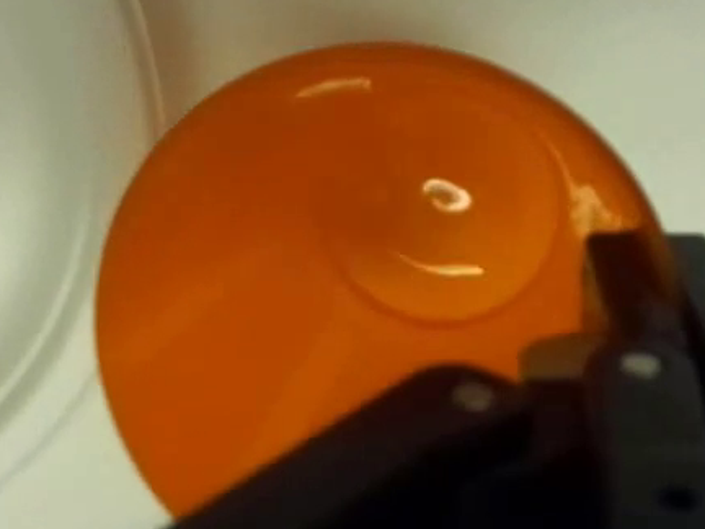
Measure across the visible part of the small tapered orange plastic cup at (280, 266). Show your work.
Real size ≈ 7.9 cm
Edge pixels: (96, 343), (597, 136)
Apparent size = √((597 − 96)² + (343 − 136)²) = 542 px
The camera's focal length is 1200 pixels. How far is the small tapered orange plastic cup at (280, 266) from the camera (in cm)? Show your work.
Distance = focal length × real size ÷ apparent size = 1200 × 7.9 ÷ 542 = 17.5 cm
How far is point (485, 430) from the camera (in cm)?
11.6
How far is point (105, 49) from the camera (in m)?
0.22
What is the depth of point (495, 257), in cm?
18.1
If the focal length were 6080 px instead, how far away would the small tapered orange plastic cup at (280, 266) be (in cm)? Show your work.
Distance = focal length × real size ÷ apparent size = 6080 × 7.9 ÷ 542 = 88.6 cm
